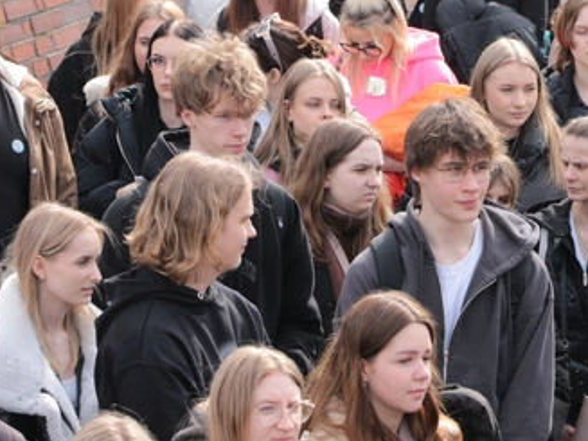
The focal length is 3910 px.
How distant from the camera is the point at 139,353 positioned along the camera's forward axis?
35.6 feet

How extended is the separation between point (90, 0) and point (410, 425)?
34.2 feet

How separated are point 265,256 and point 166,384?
64.4 inches

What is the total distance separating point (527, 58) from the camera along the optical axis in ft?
49.9

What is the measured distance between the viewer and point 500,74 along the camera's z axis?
15.1 meters

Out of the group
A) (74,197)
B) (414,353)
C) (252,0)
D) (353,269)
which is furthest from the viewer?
(252,0)

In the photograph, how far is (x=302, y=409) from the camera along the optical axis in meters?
10.0

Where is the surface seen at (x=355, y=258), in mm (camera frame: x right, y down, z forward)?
(207, 128, 13264)

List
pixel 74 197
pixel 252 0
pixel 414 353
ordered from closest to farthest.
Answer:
pixel 414 353 → pixel 74 197 → pixel 252 0

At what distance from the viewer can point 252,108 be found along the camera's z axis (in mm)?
13061

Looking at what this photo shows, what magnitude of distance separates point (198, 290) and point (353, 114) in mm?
2949

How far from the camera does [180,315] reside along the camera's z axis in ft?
36.1

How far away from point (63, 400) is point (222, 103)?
6.59 feet

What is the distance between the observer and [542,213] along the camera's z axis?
13.8m

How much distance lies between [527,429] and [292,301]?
0.98m

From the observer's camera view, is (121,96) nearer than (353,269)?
No

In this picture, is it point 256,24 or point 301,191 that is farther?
point 256,24

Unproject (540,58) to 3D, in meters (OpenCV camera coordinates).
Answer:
(1.22, -0.80, 19.36)

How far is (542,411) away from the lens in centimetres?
1216

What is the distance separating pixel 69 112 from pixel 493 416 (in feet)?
20.7

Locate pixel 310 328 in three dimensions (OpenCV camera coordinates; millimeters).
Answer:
(52, 349, 12654)

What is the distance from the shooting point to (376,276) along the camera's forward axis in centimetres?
1226
